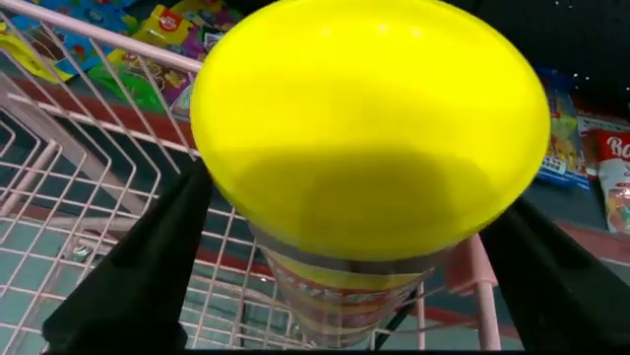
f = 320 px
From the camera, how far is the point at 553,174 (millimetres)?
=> 428 mm
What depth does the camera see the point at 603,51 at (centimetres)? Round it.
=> 53 cm
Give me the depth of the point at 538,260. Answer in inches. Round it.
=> 3 in
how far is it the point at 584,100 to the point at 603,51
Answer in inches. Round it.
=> 3 in
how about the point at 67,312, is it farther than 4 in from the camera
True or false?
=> False
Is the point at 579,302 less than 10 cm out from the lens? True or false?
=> True
